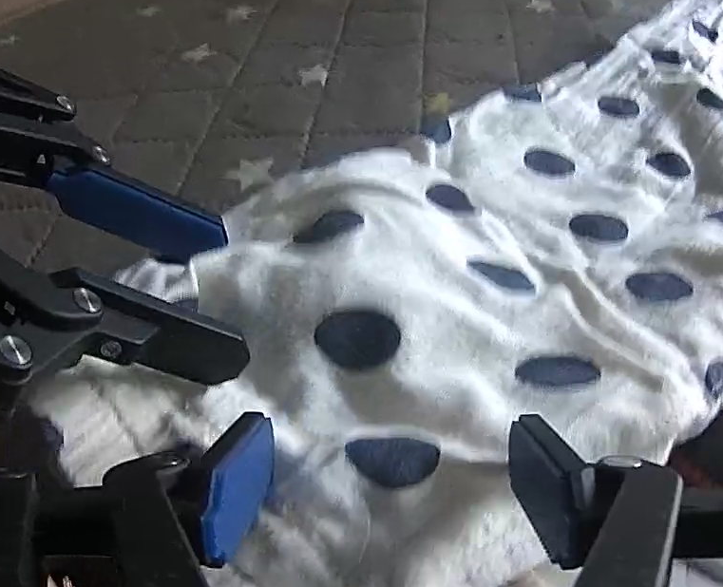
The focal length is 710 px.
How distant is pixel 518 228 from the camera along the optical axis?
248 mm

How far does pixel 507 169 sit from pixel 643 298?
0.10 meters

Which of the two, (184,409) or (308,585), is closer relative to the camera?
(308,585)

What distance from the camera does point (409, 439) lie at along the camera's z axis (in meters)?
0.17

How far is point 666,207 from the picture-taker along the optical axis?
0.26m

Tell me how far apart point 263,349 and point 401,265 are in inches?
1.84

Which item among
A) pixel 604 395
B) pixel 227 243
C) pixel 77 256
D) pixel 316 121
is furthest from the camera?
pixel 316 121

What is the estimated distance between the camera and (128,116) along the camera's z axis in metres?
0.36

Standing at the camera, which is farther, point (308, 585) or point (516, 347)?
point (516, 347)

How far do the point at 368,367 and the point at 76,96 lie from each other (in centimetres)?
30.0

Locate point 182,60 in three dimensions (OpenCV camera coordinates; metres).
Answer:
(-0.110, -0.141, 0.406)

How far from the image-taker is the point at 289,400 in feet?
0.59

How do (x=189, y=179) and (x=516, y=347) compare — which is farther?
(x=189, y=179)

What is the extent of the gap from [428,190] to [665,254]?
0.285 feet

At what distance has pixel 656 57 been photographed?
347mm

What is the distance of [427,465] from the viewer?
166 mm

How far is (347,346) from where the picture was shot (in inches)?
7.37

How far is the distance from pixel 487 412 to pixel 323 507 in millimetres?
47

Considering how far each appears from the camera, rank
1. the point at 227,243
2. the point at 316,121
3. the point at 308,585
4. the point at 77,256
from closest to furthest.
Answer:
the point at 308,585 < the point at 227,243 < the point at 77,256 < the point at 316,121

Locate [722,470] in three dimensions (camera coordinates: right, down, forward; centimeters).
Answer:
(11.0, 5.5, 19.2)

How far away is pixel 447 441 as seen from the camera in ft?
0.56

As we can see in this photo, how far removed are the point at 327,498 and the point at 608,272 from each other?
0.398 feet

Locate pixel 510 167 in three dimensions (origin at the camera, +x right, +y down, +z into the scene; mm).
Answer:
(62, -52, 286)
